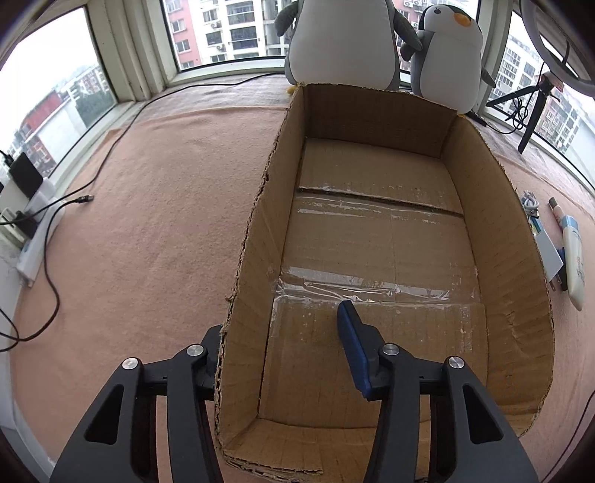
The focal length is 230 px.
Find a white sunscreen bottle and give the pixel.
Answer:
[574, 263]

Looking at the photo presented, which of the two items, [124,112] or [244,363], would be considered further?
[124,112]

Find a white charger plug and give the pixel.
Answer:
[550, 256]

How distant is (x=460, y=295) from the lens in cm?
13.1

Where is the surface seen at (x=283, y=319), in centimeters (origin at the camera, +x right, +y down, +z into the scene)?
(-0.6, 4.3, 13.0)

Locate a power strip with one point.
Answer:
[37,242]

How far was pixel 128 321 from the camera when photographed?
0.440 ft

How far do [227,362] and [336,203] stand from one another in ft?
0.459

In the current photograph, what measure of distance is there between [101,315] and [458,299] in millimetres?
279

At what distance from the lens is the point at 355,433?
3.63 inches

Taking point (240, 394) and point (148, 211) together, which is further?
point (148, 211)

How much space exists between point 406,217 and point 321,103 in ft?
0.425

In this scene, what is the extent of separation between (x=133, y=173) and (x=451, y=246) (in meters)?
0.339

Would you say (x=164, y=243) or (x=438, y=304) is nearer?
(x=438, y=304)

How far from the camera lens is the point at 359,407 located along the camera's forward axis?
103mm

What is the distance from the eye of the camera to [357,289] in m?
0.139

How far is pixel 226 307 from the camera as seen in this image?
0.461ft

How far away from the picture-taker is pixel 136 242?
0.168 m

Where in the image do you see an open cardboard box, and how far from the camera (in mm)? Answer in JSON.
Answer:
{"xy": [257, 237], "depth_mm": 101}

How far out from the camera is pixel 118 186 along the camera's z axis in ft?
0.688

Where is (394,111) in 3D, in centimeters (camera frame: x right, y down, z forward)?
(9.7, -13.0, 17.7)

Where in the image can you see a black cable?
[77,200]
